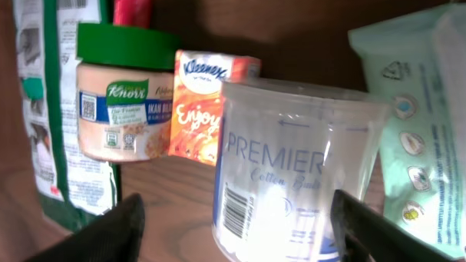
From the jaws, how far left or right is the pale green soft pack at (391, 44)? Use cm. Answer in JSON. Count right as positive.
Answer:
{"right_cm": 7.7}
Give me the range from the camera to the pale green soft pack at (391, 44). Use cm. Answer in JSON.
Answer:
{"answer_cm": 12.0}
